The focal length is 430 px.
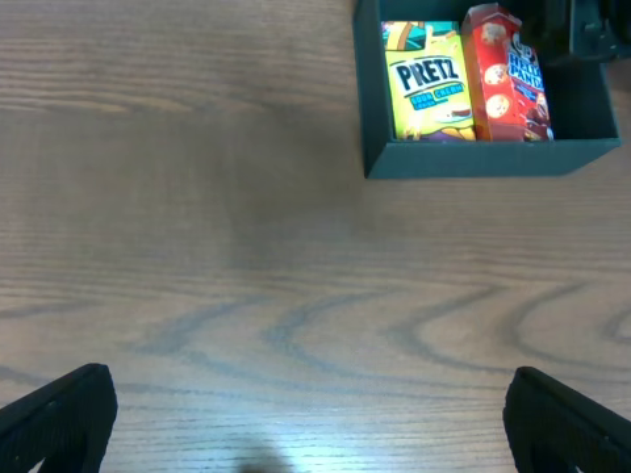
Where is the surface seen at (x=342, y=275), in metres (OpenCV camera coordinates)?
(0.024, 0.035, 0.383)

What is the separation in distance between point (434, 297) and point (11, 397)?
36.5 centimetres

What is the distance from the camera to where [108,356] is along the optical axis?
0.350 m

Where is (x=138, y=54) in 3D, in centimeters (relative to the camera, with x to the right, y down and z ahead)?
(-17.6, -18.0, 41.6)

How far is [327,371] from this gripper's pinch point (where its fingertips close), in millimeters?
280

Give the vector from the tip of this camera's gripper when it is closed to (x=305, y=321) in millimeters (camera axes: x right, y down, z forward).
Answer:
(-6, 40, 276)

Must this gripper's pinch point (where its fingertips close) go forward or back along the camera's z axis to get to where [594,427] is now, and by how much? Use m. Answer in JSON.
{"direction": "back", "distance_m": 0.027}

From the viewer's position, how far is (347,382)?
362 mm

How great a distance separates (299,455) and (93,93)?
0.377 metres

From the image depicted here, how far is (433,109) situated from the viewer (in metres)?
0.390

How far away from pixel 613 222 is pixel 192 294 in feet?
1.329

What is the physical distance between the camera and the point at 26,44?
1.339 ft

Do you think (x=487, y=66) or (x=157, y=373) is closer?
(x=157, y=373)

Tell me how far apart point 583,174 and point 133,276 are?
0.440 metres

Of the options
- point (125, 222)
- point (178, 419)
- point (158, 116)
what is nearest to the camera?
point (178, 419)

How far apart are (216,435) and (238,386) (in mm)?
41

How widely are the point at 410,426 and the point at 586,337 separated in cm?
18.3

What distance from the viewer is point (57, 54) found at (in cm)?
40.9

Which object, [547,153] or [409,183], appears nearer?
[547,153]

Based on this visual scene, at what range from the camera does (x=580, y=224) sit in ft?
1.364

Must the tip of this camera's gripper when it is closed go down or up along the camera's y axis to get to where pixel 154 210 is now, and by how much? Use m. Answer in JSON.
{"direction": "up", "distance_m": 0.057}

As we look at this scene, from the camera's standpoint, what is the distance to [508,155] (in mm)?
364

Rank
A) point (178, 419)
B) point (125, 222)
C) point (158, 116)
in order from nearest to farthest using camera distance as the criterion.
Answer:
point (178, 419) → point (125, 222) → point (158, 116)

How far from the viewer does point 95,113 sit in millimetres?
398

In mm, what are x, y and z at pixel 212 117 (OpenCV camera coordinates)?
(-100, -114, 407)

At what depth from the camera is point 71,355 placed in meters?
0.348
